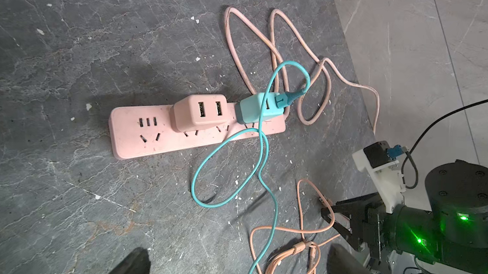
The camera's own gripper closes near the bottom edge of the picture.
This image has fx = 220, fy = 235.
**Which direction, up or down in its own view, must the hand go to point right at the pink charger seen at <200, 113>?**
Up.

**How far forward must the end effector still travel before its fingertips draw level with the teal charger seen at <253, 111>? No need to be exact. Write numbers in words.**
Seventeen centimetres.

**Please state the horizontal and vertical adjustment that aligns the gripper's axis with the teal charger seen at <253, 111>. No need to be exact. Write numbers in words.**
Two centimetres to the right and zero centimetres up.

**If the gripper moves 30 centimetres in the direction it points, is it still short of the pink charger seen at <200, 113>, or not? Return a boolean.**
False

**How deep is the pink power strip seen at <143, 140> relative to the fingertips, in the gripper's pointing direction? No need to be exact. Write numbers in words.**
Twelve centimetres.

